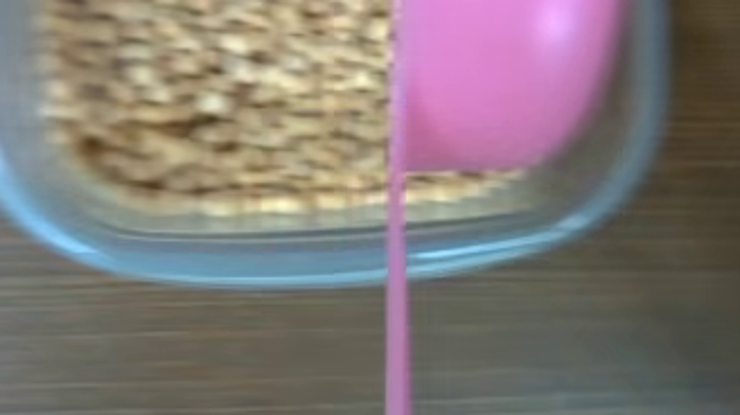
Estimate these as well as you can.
how far is it the spot at pixel [222, 337] to the spot at pixel [621, 109]
a: 0.071 meters
b: 0.137 meters
b: 0.137 meters
From the viewpoint of this shot, is the spot at pixel [556, 296] under 0.1 meters away?
a: No
b: Yes
a: No
Need depth of the spot at pixel [621, 109] from the camera.
a: 0.406 meters
b: 0.607 meters
c: 0.272 meters
d: 0.182 meters
d: 0.182 meters
Relative to the camera, is the spot at pixel [204, 129] farther off than the spot at pixel [77, 201]?
a: Yes
b: No
a: Yes
